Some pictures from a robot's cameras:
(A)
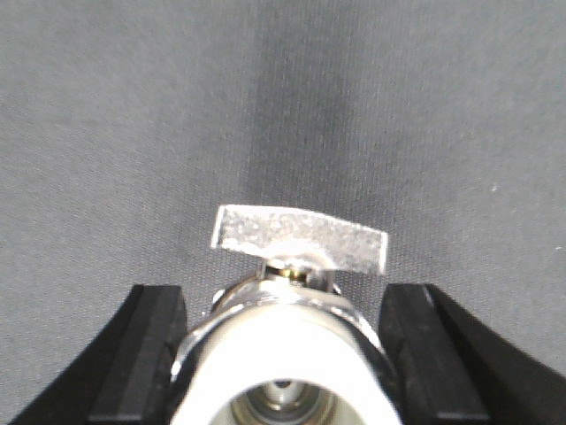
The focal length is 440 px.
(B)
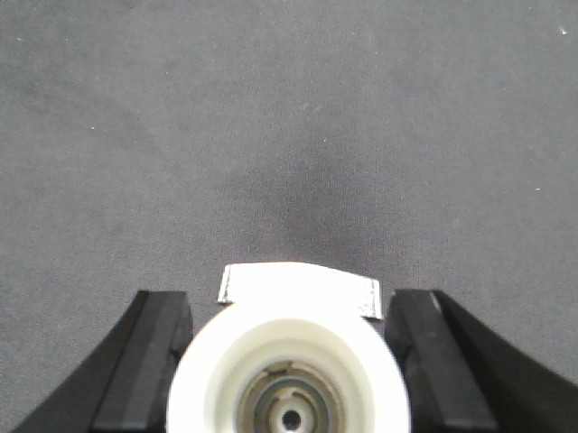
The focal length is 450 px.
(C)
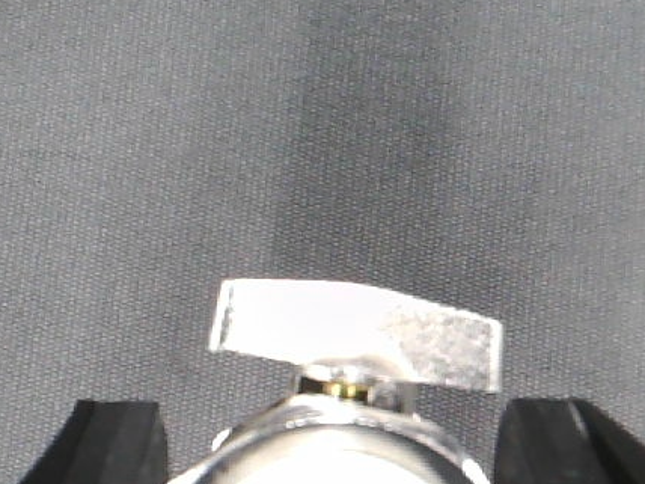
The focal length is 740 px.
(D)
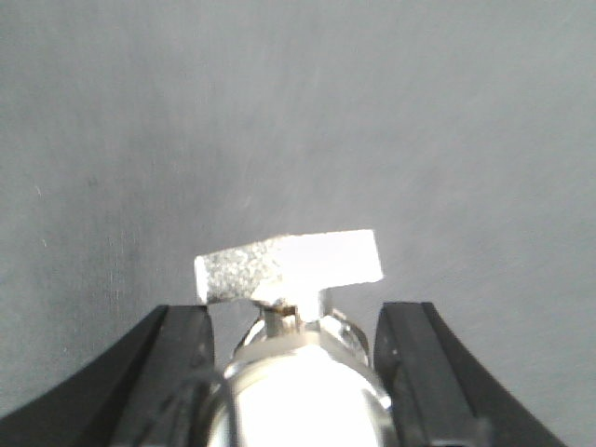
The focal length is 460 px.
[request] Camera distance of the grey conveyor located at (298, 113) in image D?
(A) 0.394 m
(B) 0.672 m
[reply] (A)
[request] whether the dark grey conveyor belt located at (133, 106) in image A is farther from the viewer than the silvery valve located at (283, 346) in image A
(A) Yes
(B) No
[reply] (A)
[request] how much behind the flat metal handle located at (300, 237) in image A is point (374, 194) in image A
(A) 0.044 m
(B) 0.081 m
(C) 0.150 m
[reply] (C)
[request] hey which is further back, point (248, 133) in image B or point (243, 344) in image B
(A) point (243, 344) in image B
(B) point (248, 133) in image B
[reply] (B)
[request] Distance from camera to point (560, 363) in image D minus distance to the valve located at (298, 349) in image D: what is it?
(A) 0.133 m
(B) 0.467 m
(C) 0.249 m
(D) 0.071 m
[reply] (C)
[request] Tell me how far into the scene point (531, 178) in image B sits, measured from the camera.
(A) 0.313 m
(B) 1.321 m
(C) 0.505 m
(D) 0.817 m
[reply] (C)
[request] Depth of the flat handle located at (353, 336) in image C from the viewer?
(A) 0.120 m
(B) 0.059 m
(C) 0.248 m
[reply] (A)
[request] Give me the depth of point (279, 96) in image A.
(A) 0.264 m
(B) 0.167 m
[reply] (A)
